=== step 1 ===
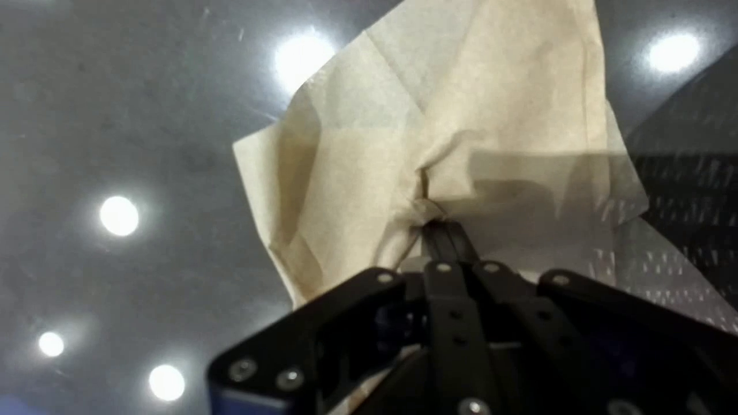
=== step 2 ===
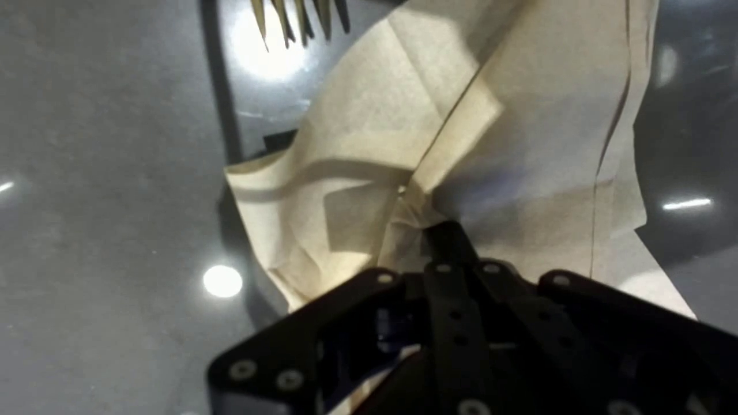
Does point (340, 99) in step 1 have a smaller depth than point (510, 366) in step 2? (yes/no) no
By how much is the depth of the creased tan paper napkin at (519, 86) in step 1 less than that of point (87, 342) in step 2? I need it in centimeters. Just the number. 4.2
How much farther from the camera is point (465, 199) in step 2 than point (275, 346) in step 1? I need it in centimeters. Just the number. 6.8
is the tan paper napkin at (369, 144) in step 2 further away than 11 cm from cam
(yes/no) yes
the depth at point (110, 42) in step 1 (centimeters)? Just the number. 18.3
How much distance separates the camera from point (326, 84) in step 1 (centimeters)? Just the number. 17.0
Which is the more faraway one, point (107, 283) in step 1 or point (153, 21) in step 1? point (107, 283) in step 1
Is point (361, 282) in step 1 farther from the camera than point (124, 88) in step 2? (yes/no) no
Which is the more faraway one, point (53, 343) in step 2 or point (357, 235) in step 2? point (53, 343) in step 2
